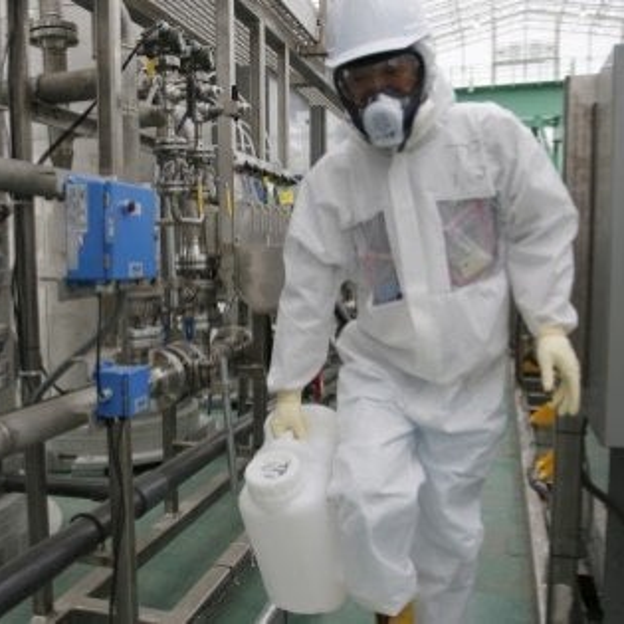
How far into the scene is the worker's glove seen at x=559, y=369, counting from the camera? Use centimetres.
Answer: 187.1
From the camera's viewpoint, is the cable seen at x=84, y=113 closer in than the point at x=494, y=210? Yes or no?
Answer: No.
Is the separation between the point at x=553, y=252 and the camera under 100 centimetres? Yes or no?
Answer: No.
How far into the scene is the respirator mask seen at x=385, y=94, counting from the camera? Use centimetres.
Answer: 184.0
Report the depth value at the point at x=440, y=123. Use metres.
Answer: 1.898
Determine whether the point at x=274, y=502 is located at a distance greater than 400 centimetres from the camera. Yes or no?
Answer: No.
